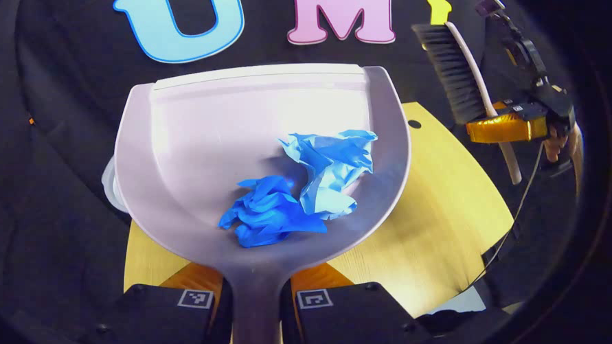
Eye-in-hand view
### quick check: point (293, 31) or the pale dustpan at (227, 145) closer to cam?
the pale dustpan at (227, 145)

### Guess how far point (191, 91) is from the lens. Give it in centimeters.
about 13 cm

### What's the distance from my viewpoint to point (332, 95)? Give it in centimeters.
about 15 cm

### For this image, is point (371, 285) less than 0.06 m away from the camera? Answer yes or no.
no

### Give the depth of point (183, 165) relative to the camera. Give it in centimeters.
about 14 cm

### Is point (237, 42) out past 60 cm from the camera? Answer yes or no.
no

